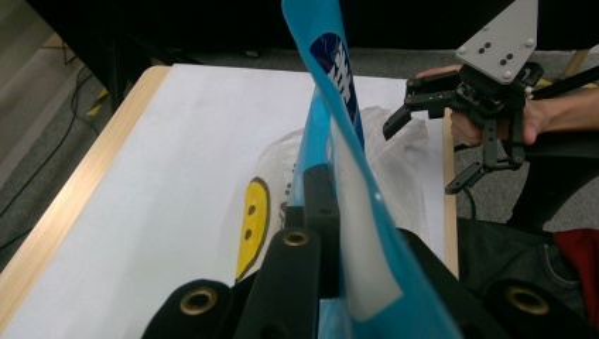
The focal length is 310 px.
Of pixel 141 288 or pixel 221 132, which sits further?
pixel 221 132

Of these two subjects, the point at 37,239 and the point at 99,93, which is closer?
the point at 37,239

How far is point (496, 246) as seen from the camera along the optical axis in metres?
0.45

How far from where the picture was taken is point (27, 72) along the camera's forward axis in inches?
66.68

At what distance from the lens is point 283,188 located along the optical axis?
32.9 cm

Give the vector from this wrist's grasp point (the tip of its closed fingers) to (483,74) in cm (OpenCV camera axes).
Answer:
(16.5, -9.8, 17.5)

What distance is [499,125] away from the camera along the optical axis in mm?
321

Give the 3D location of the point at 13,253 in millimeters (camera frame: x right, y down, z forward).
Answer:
(-1082, 318, 1150)

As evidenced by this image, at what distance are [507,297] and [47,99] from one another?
6.884 ft

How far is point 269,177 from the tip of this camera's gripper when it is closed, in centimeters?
23.4

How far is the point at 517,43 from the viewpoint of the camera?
26.4cm

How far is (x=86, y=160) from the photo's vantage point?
0.51 metres

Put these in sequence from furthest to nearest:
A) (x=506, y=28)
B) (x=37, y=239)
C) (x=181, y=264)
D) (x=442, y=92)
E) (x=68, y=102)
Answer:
(x=68, y=102) > (x=37, y=239) > (x=181, y=264) > (x=442, y=92) > (x=506, y=28)

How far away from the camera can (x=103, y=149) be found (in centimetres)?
52.0

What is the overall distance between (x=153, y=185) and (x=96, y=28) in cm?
117.3

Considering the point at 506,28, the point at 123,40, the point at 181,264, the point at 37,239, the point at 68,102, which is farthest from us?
the point at 68,102

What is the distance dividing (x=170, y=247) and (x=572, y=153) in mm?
531

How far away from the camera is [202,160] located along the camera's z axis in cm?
47.3

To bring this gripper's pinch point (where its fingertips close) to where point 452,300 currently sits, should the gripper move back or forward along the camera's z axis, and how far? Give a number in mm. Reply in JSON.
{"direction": "back", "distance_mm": 58}

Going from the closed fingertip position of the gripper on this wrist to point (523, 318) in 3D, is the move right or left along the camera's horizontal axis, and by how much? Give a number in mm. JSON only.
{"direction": "right", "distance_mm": 28}

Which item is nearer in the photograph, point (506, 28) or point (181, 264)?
point (506, 28)

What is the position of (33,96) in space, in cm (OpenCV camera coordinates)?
(-141.3, -38.5, 161.0)

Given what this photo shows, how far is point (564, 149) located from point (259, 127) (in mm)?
421

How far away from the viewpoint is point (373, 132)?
384 millimetres

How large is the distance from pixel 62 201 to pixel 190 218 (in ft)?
0.74

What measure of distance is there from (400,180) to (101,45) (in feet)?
4.70

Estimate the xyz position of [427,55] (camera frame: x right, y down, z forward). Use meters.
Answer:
(0.632, -0.564, 1.514)
